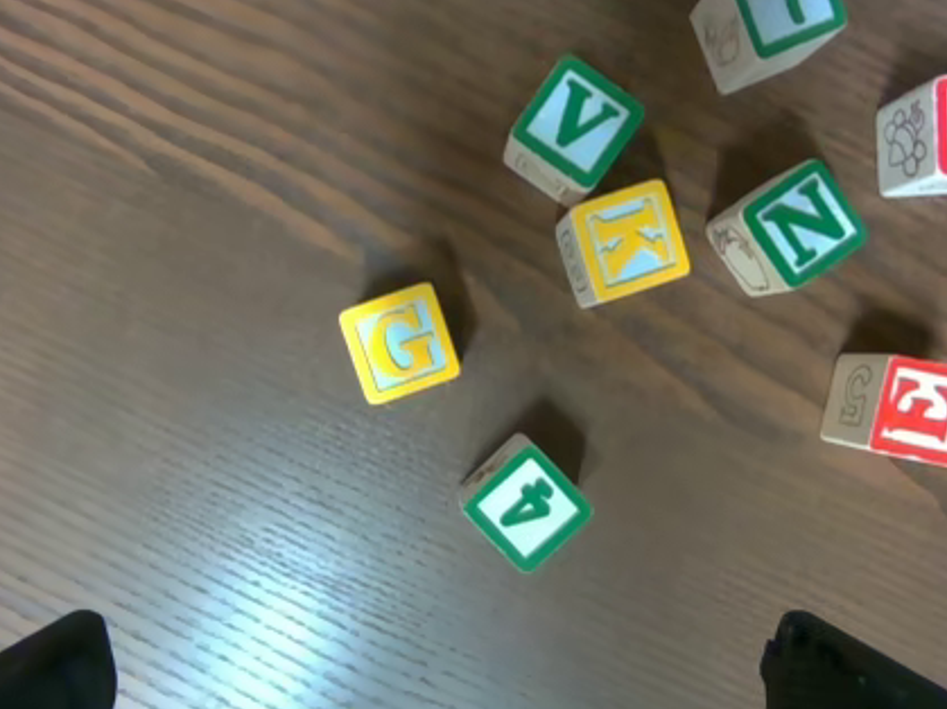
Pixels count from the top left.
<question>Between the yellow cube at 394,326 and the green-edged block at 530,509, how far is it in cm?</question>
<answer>Just about 6.9cm.</answer>
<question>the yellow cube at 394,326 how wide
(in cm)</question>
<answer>Looks like 2.9cm.</answer>
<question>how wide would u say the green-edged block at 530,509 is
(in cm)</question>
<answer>I'd put it at 3.0cm.</answer>
